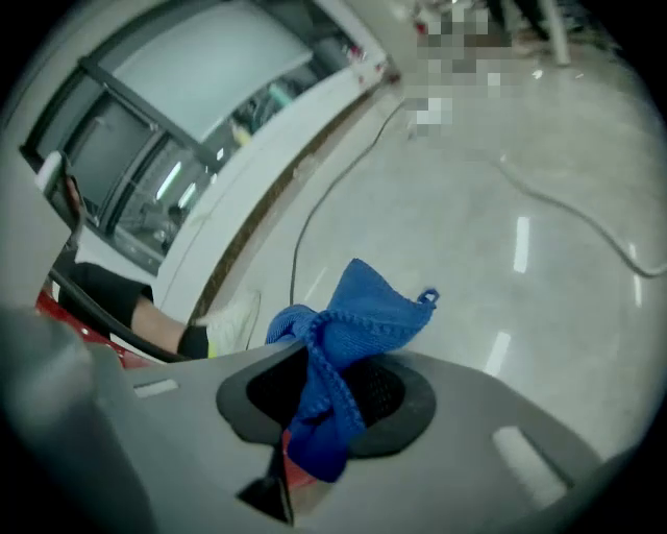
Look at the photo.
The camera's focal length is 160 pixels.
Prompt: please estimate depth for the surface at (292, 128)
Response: 34.6 inches

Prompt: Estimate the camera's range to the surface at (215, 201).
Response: 29.9 inches

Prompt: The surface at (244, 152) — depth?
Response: 30.6 inches

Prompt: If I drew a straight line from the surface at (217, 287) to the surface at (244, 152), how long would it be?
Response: 33.2 inches

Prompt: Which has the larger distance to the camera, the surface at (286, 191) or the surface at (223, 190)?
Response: The surface at (286, 191)

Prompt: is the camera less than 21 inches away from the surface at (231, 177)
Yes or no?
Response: No

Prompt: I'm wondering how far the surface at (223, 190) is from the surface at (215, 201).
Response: 3.2 inches

